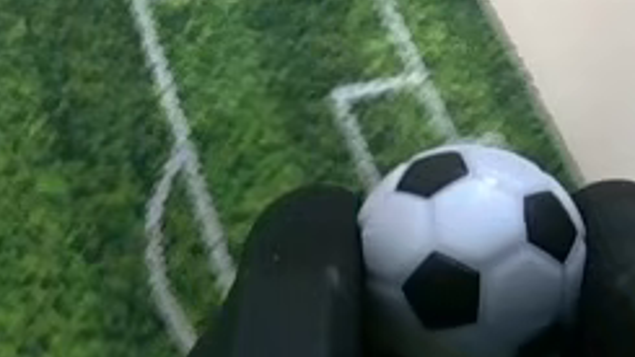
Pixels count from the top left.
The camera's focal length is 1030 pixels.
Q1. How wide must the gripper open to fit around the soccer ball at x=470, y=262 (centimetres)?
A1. 2.0 centimetres

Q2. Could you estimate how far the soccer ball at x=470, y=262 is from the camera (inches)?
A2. 3.3 inches

